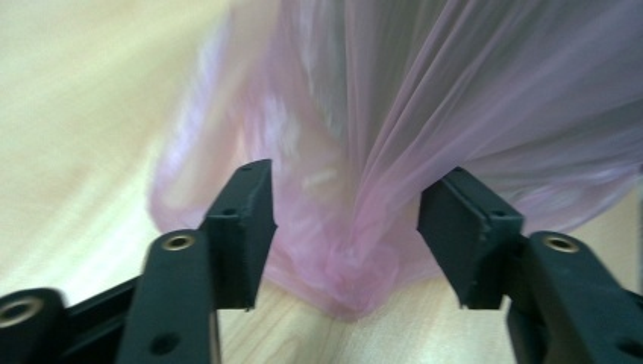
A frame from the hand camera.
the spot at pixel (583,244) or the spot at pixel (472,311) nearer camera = The spot at pixel (583,244).
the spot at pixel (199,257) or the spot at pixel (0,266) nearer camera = The spot at pixel (199,257).
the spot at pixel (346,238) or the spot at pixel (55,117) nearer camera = The spot at pixel (346,238).
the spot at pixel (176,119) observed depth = 0.185 m.
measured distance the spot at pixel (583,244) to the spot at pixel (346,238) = 0.095 m.
